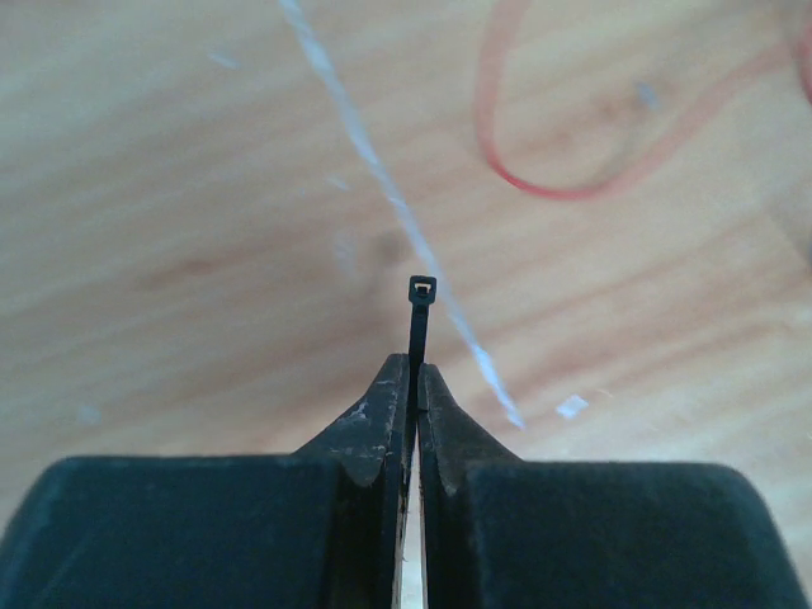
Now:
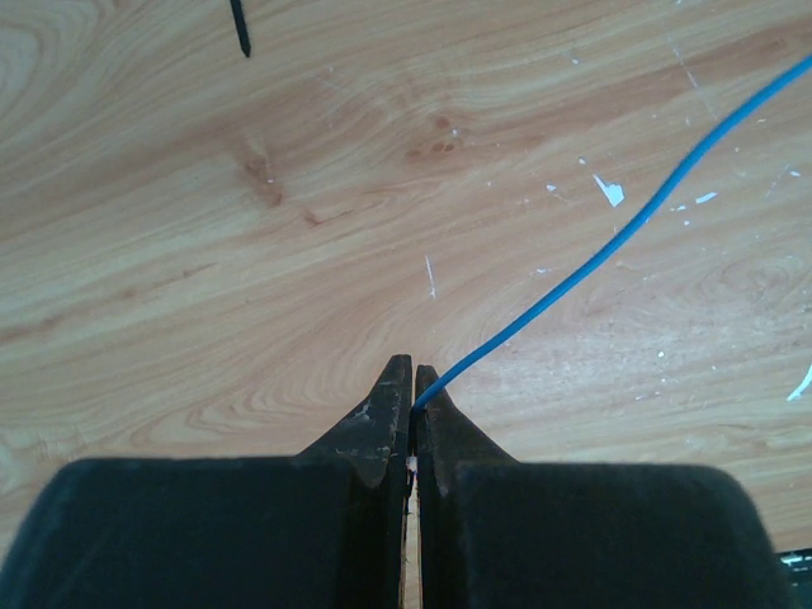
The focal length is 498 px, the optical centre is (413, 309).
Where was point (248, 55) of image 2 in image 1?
out of view
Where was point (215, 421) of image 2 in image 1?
out of view
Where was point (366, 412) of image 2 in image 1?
on the gripper
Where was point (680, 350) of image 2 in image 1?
out of view
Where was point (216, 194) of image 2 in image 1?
out of view
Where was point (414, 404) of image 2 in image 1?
on the gripper
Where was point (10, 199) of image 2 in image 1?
out of view
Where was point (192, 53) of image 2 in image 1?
out of view
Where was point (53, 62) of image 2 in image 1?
out of view
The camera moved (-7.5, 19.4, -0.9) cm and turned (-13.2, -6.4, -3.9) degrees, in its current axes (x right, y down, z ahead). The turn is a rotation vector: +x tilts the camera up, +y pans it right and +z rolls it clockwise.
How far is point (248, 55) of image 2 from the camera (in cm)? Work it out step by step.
In image 1: out of view, so can't triangulate
Depth ≈ 22.6 cm
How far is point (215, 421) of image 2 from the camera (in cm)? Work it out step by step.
In image 1: out of view, so can't triangulate
Depth ≈ 29.1 cm
